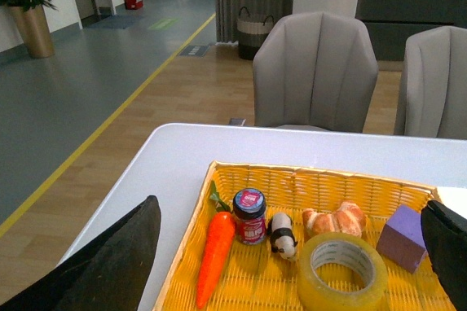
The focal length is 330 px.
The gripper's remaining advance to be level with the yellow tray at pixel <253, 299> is 18.3cm.
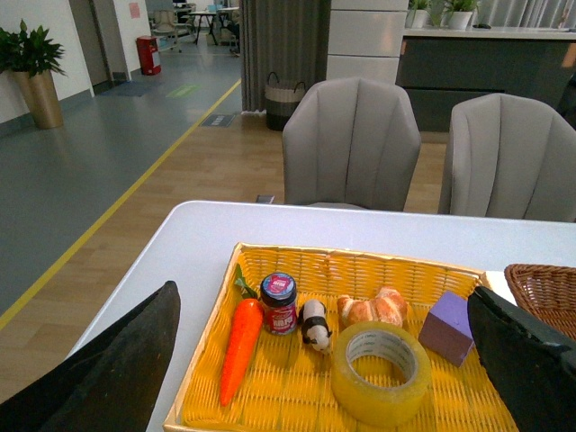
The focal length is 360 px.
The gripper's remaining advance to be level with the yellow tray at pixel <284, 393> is 18.5cm.
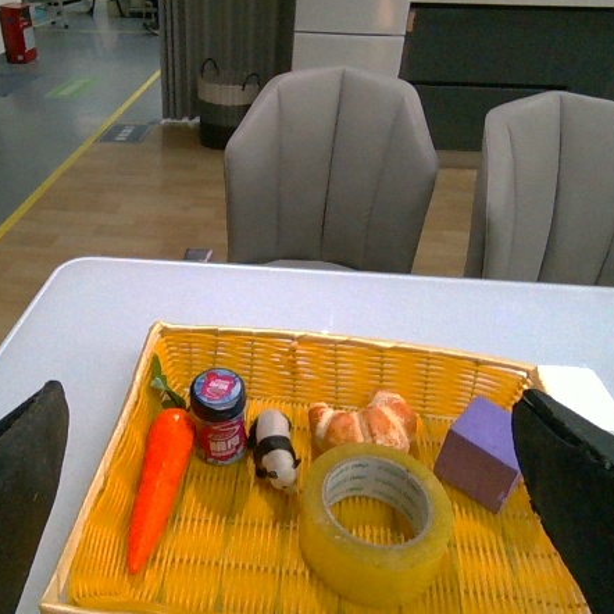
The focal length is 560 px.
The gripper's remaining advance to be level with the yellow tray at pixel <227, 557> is 18.4cm.
